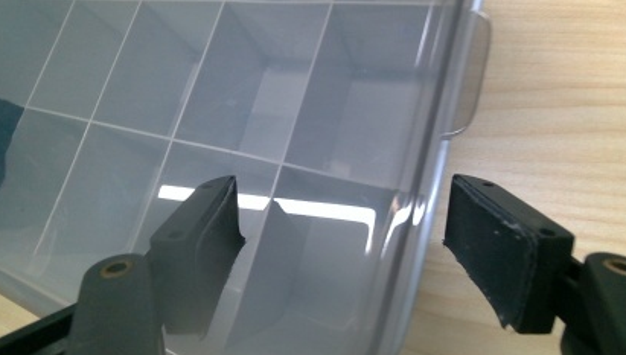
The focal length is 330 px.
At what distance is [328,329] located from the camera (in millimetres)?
175

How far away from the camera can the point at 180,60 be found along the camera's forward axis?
225mm

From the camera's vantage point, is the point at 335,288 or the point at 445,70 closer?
the point at 445,70

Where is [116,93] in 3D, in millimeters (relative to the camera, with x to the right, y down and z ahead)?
(-118, -50, 198)

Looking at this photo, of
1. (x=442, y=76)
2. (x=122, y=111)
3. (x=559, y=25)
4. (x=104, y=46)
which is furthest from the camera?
(x=104, y=46)

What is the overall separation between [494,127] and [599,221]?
0.209 feet

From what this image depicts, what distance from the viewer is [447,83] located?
0.106 m

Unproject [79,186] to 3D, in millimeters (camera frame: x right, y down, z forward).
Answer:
(-135, 5, 191)

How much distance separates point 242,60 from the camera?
0.206 meters

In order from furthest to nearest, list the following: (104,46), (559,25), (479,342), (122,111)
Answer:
(104,46)
(122,111)
(559,25)
(479,342)

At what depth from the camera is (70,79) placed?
215mm

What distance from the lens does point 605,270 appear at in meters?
0.062

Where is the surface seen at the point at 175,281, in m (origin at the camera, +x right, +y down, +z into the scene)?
(-0.029, 0.022, 0.070)

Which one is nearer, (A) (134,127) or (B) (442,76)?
(B) (442,76)

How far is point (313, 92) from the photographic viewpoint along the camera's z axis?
6.40 inches

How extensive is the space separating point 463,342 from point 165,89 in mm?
230

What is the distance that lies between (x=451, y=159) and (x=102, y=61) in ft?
0.769

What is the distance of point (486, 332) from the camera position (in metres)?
0.155

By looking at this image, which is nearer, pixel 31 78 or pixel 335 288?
pixel 335 288

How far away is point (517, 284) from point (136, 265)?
0.080 meters

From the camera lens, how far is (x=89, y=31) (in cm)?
22.0

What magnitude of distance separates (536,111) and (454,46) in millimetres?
92
